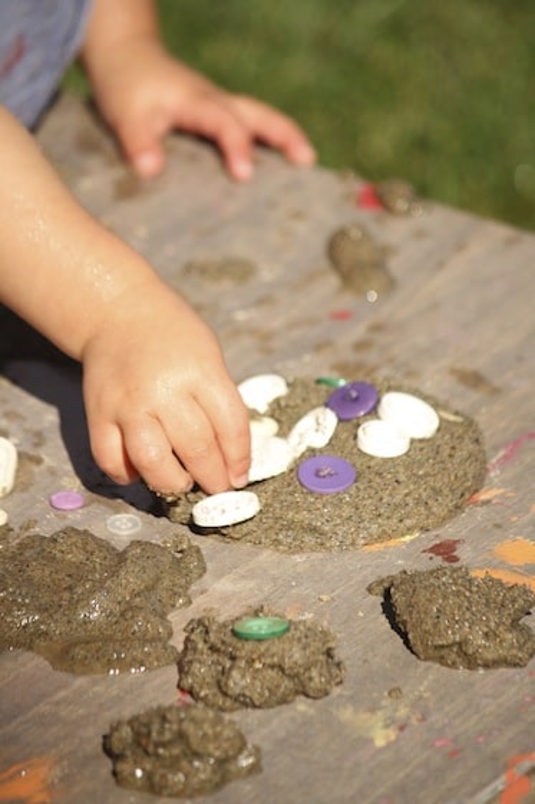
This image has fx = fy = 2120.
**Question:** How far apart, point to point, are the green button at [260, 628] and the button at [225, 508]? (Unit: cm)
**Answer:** Estimated: 7.4 centimeters.

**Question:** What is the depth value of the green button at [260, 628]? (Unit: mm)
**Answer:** I'd say 771 millimeters.

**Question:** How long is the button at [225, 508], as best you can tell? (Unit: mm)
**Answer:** Estimated 27 millimeters.

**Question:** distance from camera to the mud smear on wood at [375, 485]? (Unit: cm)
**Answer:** Looks like 84.9 centimeters.

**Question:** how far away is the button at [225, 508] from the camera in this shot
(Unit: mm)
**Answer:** 831 millimeters.

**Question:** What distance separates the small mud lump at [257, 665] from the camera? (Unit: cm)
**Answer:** About 75.9 centimeters.

